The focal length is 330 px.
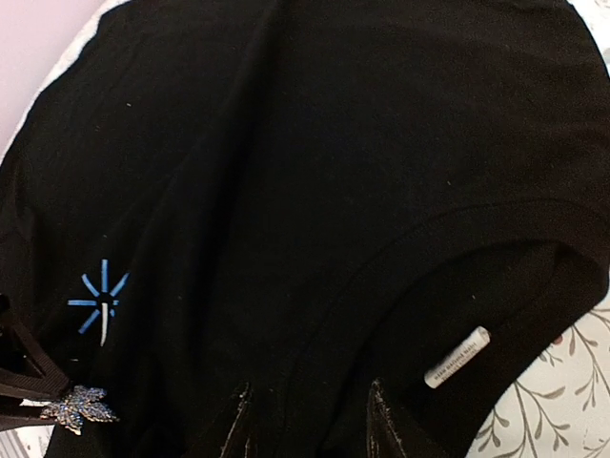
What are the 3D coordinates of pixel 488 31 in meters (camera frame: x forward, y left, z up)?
(0.156, -0.114, 0.123)

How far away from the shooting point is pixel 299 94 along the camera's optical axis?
0.616 feet

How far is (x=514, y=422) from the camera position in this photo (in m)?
0.101

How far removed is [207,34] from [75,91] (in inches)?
9.58

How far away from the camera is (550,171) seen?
0.390 feet

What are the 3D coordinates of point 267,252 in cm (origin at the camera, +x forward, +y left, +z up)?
(16.1, 2.0, -1.2)

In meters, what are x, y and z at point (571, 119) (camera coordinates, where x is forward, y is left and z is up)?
(0.122, -0.136, 0.055)

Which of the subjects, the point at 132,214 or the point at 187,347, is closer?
the point at 187,347

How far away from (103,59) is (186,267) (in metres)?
0.365

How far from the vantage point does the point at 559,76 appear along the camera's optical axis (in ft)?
0.430

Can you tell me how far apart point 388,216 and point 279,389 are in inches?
3.68

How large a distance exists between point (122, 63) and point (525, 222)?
411 mm

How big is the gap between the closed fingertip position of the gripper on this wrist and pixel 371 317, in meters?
0.049

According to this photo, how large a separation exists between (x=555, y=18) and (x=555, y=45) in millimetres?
32

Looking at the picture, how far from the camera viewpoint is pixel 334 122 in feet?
0.566

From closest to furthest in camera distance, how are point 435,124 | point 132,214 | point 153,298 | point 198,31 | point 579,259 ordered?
point 579,259 < point 435,124 < point 153,298 < point 132,214 < point 198,31

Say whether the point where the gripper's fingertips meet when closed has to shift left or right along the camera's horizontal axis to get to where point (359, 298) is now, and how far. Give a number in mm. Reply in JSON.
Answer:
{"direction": "right", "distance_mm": 21}

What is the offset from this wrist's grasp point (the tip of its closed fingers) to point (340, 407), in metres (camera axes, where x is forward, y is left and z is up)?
(0.030, -0.013, -0.025)

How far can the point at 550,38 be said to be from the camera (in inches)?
5.46

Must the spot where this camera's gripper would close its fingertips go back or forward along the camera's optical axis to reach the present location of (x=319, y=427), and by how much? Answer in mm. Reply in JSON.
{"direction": "forward", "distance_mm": 30}

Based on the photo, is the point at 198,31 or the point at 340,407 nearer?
the point at 340,407

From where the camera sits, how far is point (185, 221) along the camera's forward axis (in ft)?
0.589

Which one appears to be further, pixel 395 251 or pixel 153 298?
pixel 153 298

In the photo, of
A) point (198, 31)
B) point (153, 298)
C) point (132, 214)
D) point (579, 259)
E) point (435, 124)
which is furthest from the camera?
point (198, 31)

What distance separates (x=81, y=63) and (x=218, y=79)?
1.165 feet

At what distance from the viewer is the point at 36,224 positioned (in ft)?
0.885

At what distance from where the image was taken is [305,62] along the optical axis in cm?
19.5
